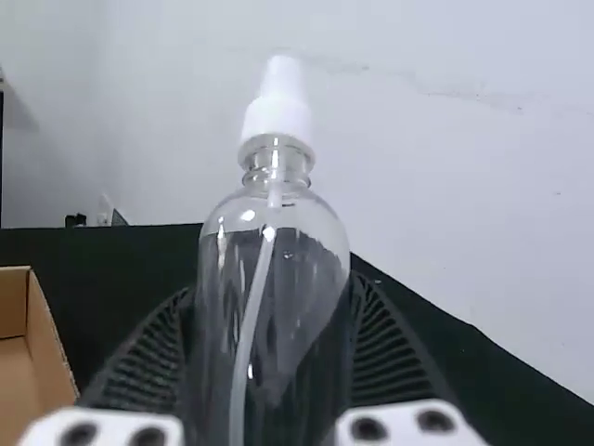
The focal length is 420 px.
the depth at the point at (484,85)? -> Somewhere near 42.6 cm.
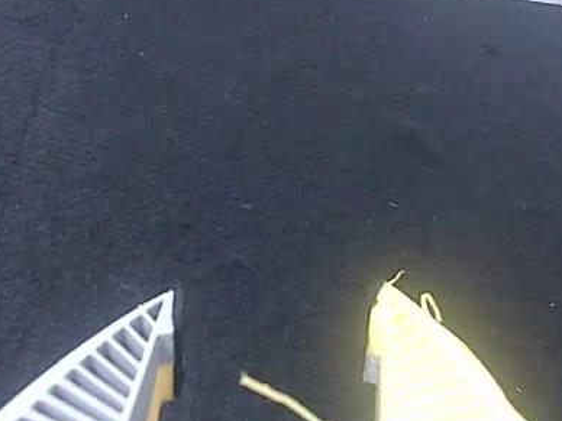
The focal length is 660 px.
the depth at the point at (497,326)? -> Somewhere near 26.3 cm.
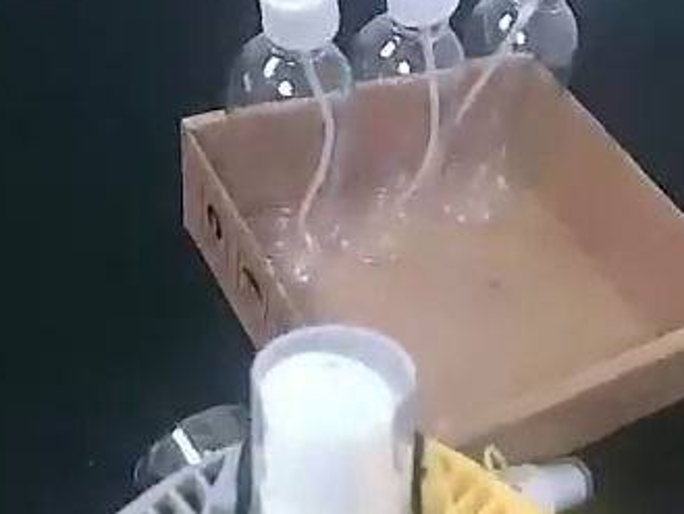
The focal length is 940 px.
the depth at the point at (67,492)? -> Somewhere near 31.5 cm.
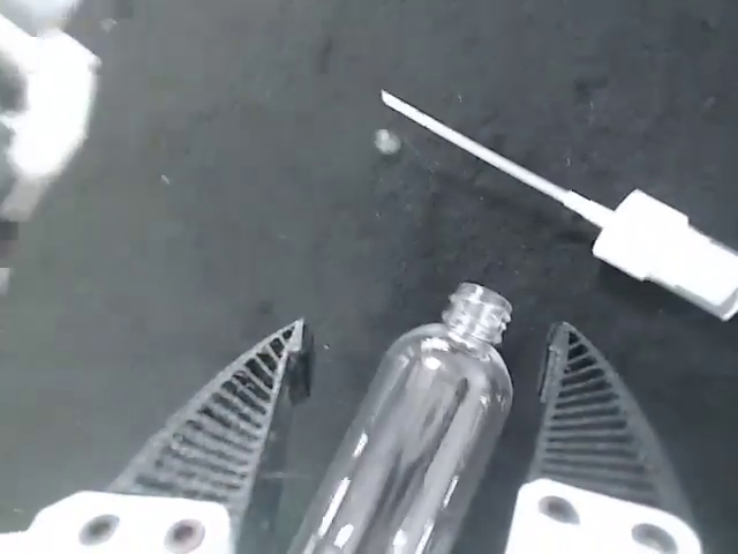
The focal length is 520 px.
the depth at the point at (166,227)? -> Somewhere near 27.8 cm.
